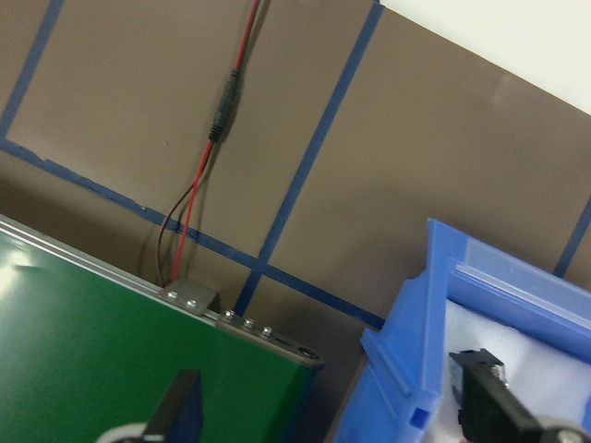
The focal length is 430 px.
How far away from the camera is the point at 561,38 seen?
35.8 cm

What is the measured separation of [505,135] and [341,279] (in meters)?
0.185

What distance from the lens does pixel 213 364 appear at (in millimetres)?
294

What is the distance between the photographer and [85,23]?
348 mm

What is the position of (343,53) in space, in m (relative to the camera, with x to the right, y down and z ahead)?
(0.038, -0.140, 0.355)

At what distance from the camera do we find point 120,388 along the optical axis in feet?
0.965

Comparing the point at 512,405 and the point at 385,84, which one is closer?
the point at 512,405

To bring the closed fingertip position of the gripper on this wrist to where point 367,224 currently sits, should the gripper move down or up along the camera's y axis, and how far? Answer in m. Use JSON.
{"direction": "up", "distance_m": 0.055}

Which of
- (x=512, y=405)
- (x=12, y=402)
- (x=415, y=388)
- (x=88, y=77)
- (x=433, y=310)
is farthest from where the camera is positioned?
(x=88, y=77)

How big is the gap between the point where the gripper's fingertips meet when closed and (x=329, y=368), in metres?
0.223

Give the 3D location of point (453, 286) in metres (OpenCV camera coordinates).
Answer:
(0.116, 0.048, 0.318)

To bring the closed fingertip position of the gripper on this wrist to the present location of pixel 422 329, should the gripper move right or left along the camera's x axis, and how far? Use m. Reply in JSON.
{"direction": "right", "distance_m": 0.064}

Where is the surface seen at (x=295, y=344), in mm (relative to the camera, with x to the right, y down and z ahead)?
(-1, 91, 316)

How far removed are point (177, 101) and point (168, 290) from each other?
0.507ft

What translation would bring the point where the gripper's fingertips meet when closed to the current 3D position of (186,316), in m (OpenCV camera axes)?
(-0.087, 0.007, 0.131)

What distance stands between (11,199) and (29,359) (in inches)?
5.49

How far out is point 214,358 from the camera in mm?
294

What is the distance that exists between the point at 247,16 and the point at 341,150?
0.439 feet

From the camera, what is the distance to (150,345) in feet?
0.960

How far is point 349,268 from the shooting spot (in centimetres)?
36.6

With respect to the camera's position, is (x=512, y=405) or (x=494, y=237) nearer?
(x=512, y=405)

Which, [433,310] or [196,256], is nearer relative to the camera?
[433,310]

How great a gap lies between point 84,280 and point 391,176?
0.809 ft

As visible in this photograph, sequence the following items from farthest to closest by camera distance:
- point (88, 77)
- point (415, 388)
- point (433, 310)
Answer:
1. point (88, 77)
2. point (433, 310)
3. point (415, 388)

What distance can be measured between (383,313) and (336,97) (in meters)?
0.188

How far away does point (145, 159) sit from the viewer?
14.01 inches

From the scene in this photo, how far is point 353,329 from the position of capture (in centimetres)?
36.9
